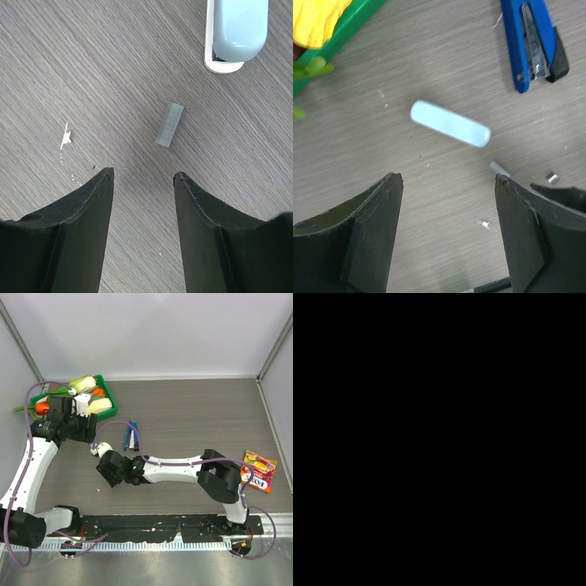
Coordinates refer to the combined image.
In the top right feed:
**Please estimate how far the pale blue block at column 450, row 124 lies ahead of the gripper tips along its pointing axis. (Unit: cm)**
approximately 12.8 cm

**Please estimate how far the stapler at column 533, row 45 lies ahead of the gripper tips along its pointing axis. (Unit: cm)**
approximately 21.1 cm

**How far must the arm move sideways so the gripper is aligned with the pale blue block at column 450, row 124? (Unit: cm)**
right by 0.1 cm

